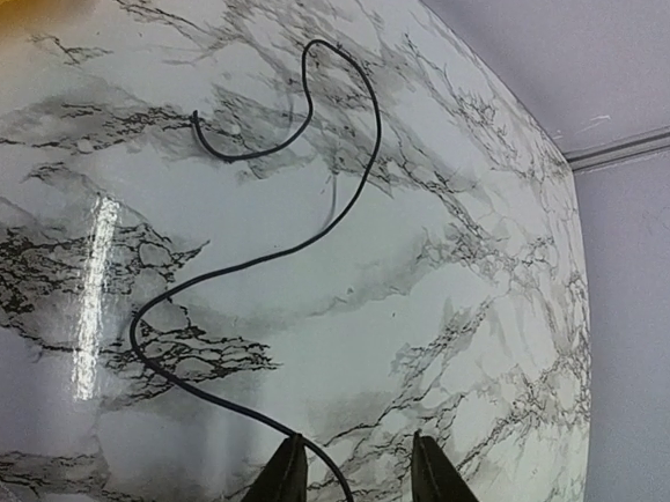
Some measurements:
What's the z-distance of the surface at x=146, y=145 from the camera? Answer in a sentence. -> Along the camera's viewing axis, the surface at x=146, y=145 is 13.5 centimetres out.
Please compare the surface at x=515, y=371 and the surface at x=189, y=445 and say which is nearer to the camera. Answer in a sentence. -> Between the surface at x=515, y=371 and the surface at x=189, y=445, the one more in the foreground is the surface at x=189, y=445.
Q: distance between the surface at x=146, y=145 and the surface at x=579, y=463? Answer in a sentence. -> As the crow flies, the surface at x=146, y=145 to the surface at x=579, y=463 is 61.0 centimetres.
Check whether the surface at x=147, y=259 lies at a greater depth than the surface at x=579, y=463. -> no
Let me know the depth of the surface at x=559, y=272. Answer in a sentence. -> The surface at x=559, y=272 sits 42.6 centimetres from the camera.
